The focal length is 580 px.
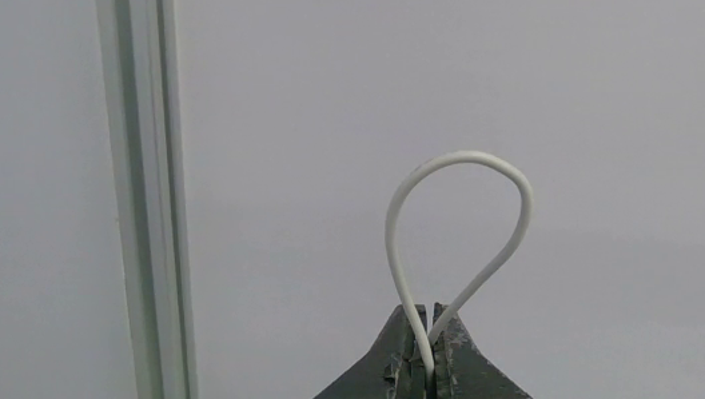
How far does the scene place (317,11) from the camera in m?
0.355

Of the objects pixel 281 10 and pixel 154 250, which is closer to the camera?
pixel 281 10

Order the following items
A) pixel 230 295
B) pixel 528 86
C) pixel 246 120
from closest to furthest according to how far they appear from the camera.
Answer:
pixel 528 86
pixel 246 120
pixel 230 295

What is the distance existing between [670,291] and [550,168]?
0.115 m

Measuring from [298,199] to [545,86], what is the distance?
0.562ft

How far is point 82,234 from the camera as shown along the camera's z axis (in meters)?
0.414

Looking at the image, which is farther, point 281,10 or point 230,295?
point 230,295

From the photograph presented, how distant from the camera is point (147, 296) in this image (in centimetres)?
42.2

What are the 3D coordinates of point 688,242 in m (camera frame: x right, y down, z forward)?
(0.211, 0.026, 0.336)

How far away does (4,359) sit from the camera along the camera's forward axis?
45.2 centimetres

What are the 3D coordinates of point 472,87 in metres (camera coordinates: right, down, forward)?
(0.072, -0.067, 0.345)

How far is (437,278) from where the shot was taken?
1.246ft

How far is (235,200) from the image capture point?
0.398 m

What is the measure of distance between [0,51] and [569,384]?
1.387 feet

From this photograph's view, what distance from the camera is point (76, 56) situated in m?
0.383

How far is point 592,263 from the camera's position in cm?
35.3

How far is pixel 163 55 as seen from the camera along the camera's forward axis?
0.377 m

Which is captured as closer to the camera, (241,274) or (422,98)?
(422,98)

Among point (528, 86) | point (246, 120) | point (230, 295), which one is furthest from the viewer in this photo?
point (230, 295)

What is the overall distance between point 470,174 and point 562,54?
89mm

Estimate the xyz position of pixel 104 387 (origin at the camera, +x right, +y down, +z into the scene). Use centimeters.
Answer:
(-18.2, 14.0, 44.4)

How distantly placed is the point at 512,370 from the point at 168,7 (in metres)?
0.318

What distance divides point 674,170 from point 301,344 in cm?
27.6
